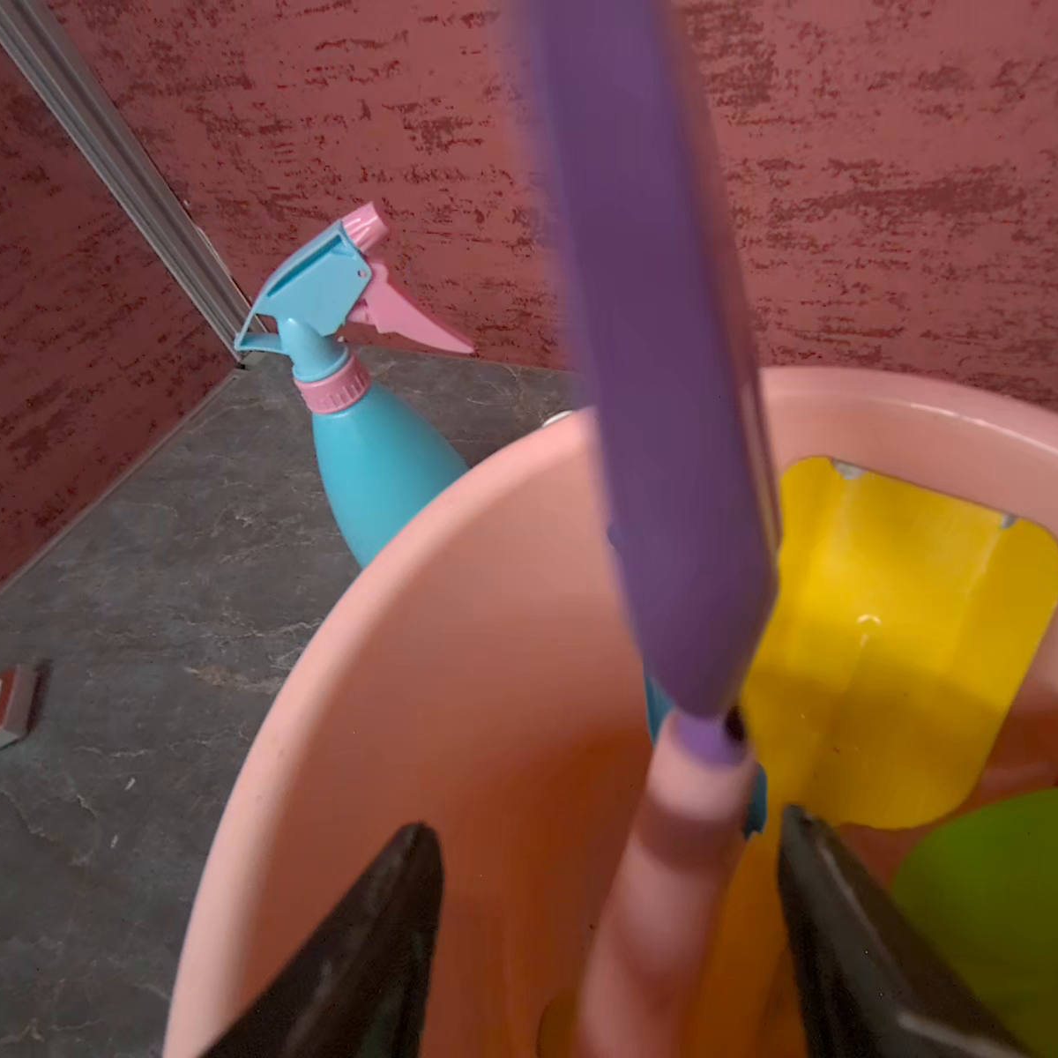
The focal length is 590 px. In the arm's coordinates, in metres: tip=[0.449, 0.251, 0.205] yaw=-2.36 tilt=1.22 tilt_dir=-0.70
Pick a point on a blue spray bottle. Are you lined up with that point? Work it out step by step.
Blue spray bottle: at (388, 460)
Where the gripper would land if it went straight down: (709, 1002)
Error right in the image ≈ -0.128 m
Error up in the image ≈ 0.192 m
Image right, in the arm's axes = (cos(yaw), sin(yaw)) = (cos(-2.36), sin(-2.36)) = (-0.710, -0.704)
Image up, in the arm's axes = (-sin(yaw), cos(yaw)) = (0.704, -0.710)
Move = error right × image right + error up × image up = -0.128 × (-0.710, -0.704) + 0.192 × (0.704, -0.710) = (0.226, -0.046) m
New position = tip + move = (0.449, 0.251) + (0.226, -0.046) = (0.675, 0.205) m
Distance to move = √(0.226² + (-0.046)²) = 0.231 m
Lined up (within 0.02 m)? 0.231 ≥ 0.02, so no
